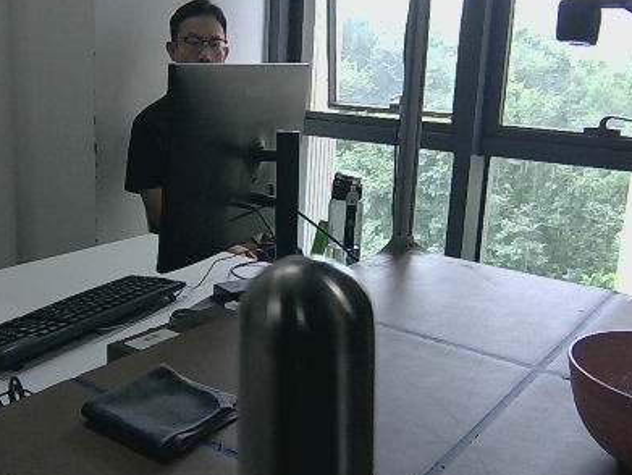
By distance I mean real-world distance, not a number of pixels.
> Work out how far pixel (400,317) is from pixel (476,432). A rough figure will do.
33 cm
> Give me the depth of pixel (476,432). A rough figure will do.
79 cm
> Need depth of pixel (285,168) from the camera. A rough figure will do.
132 cm
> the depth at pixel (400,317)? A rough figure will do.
111 cm
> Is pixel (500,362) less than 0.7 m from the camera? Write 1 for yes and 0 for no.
0
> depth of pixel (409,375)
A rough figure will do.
91 cm
